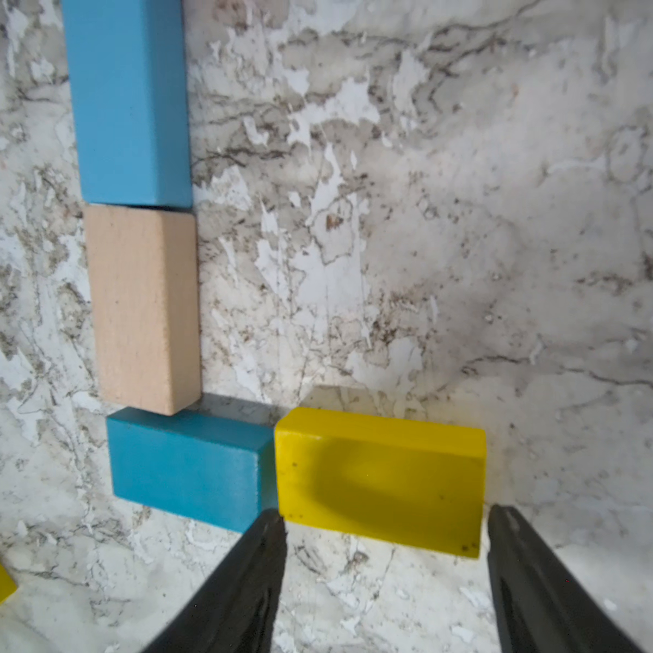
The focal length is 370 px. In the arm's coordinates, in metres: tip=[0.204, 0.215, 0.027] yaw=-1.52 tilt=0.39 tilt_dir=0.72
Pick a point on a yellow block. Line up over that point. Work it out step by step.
Yellow block: pixel (379, 480)
Where the gripper would land: (381, 531)
Gap right in the picture ≈ 0.000 m
Gap up in the picture ≈ 0.013 m
Picture right, in the arm's axes = (cos(yaw), sin(yaw)) = (cos(-1.52), sin(-1.52)) = (0.051, -0.999)
Picture up, in the arm's axes = (-sin(yaw), cos(yaw)) = (0.999, 0.051)
Move = gap right * picture right + gap up * picture up = 0.000 * (0.051, -0.999) + 0.013 * (0.999, 0.051) = (0.013, 0.001) m
New position = tip + move = (0.204, 0.215) + (0.013, 0.001) = (0.217, 0.216) m
Distance to move = sqrt(0.013^2 + 0.001^2) = 0.013 m
Lined up before moving (within 0.02 m)? 0.013 < 0.02, so yes
